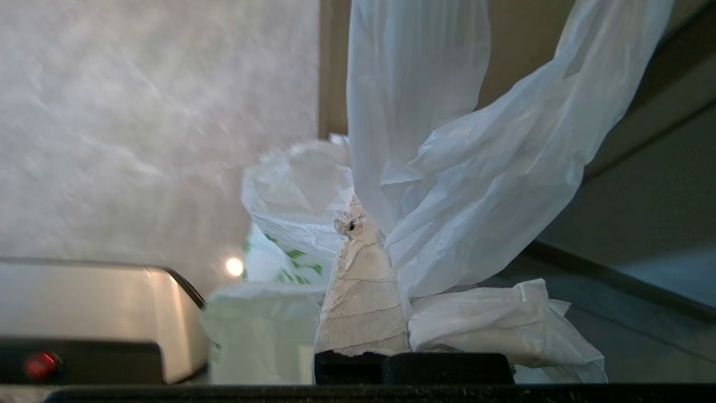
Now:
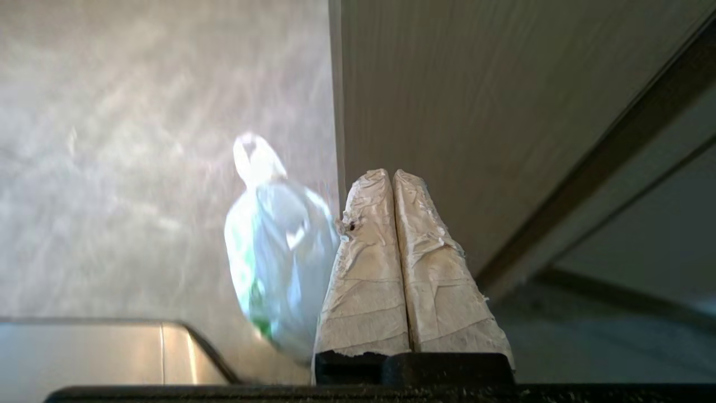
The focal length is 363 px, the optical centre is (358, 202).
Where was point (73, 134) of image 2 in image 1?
[36, 66]
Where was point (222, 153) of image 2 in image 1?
[199, 99]
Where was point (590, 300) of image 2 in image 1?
[536, 261]
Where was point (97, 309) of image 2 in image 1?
[76, 249]
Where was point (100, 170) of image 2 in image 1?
[70, 108]
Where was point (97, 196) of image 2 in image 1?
[69, 136]
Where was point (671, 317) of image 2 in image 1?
[600, 279]
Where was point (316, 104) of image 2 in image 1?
[297, 54]
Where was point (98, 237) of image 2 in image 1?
[72, 178]
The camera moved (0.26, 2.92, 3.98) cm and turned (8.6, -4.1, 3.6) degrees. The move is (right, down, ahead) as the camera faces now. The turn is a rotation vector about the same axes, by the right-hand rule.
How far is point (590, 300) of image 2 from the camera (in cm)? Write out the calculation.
Same point in image 1: (536, 261)
Lens distortion: small
Corrected for the turn = (536, 261) rotated by (-8.6, 4.1, -3.6) degrees = (582, 309)
Disparity in y = 309 - 300 = 9 px, too small to triangulate
Estimated depth ≈ 76.2 cm
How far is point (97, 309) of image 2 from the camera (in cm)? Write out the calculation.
Same point in image 1: (76, 249)
Lens distortion: small
Corrected for the turn = (76, 249) rotated by (-8.6, 4.1, -3.6) degrees = (112, 319)
Disparity in x = 112 - 97 = 15 px
Pixels from centre = 112 - 358 = -246 px
Depth = (focal length × move right - pixels from centre × move ahead) / disparity = (363 × 0.26 - (-246) × 3.98) / 15 = (94.38 - (-979.08)) / 15 = 1073.46 / 15 = 71.6 cm
